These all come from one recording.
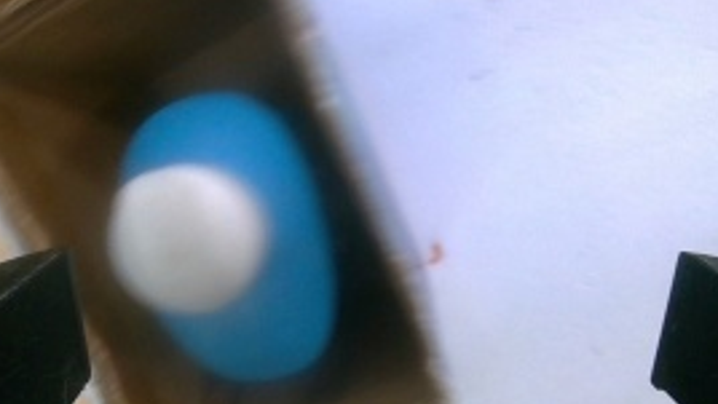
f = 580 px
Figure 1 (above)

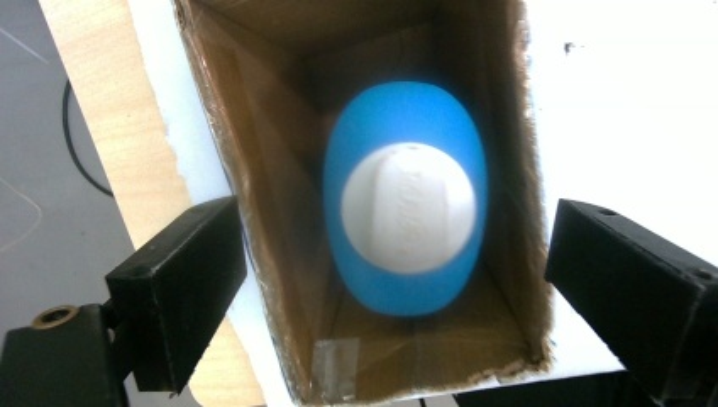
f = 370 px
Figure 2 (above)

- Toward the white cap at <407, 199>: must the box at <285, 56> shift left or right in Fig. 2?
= right
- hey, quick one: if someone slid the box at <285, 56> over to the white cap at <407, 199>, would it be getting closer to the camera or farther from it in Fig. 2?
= closer
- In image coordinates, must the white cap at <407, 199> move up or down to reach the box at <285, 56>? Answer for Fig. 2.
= up
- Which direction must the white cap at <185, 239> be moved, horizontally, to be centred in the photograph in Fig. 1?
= right
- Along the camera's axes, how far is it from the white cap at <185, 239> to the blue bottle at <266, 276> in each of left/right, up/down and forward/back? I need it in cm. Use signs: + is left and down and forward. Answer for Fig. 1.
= -1.6, +0.9, +1.5
